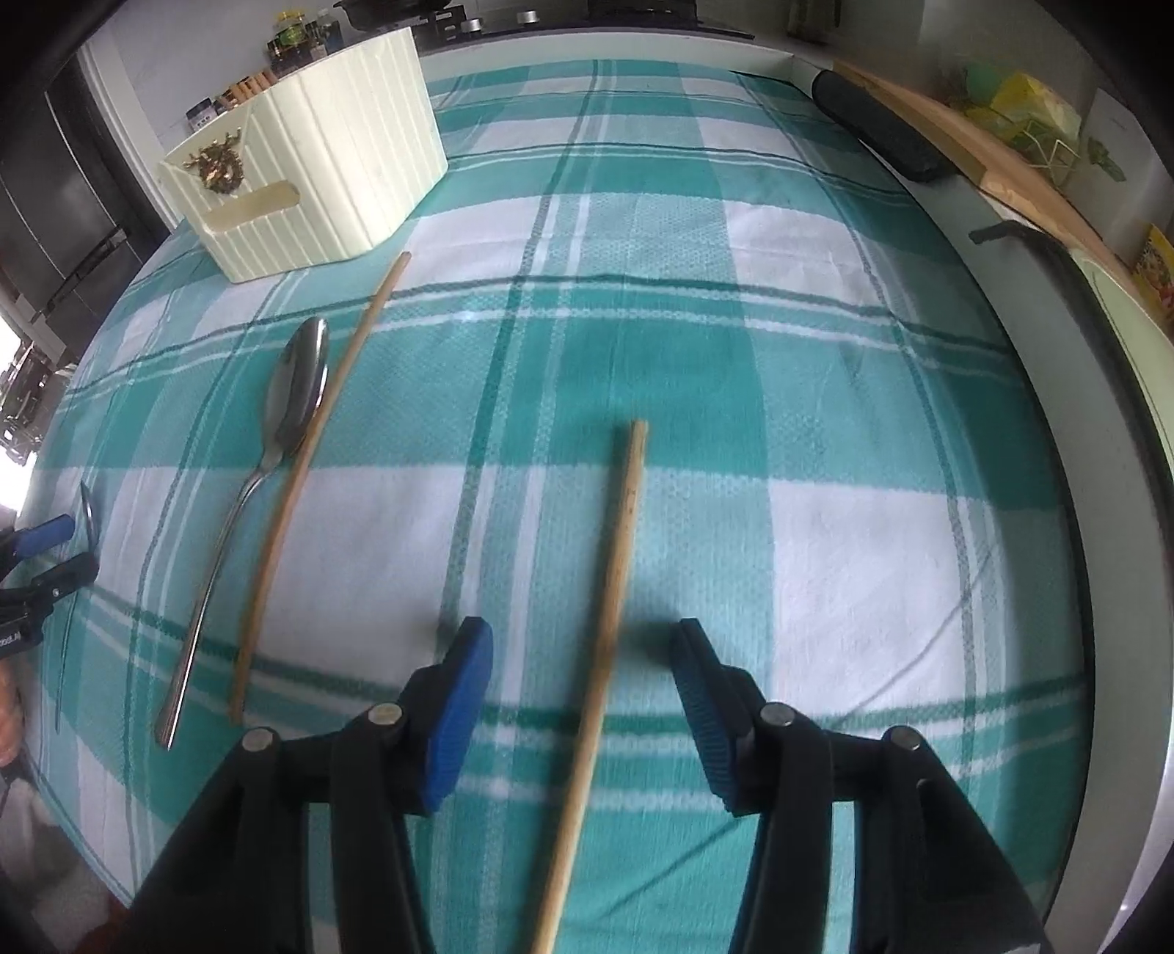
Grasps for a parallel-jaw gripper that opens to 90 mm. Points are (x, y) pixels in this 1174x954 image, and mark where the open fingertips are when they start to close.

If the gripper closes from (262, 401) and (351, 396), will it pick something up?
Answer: Yes

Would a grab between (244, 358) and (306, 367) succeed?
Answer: No

